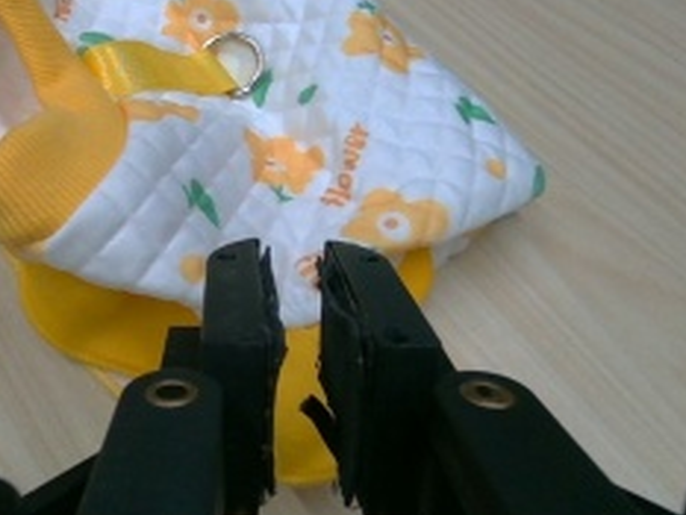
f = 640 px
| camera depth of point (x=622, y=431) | 19.3cm |
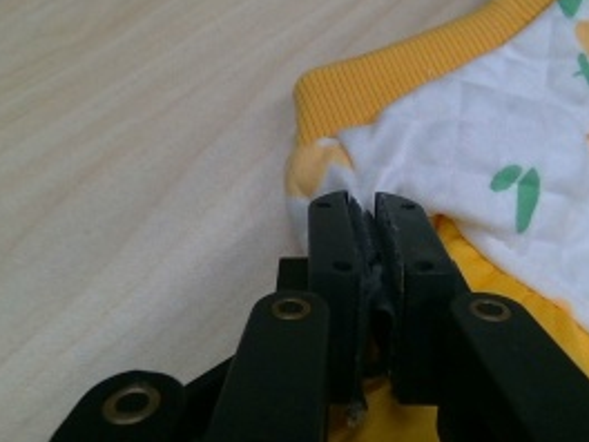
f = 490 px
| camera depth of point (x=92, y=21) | 15.3cm |
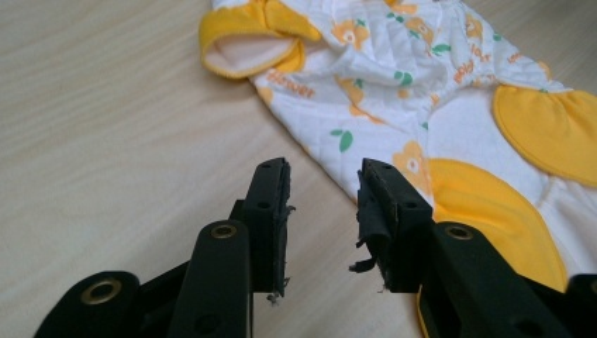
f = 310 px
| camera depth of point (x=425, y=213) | 7.4cm |
